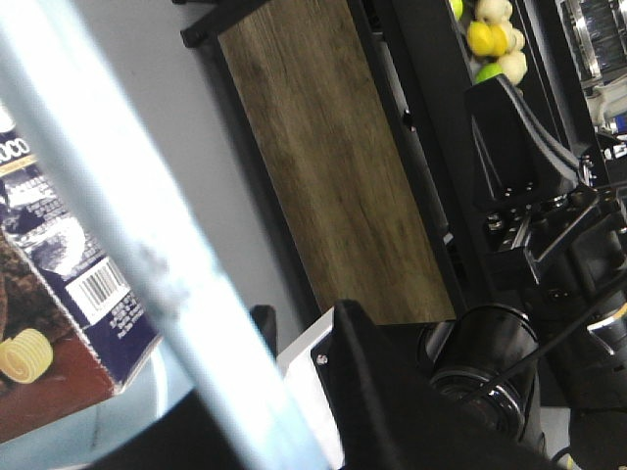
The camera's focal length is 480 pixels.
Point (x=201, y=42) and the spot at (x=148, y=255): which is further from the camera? Point (x=201, y=42)
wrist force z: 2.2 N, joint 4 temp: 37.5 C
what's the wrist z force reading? The wrist z force reads 2.2 N.
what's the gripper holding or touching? looks like a blurry pale blue object
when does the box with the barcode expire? can't tell from the photo
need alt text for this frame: Tilted close-up from a robot's camera showing a printed box, a wood-grain panel and black robotic hardware.
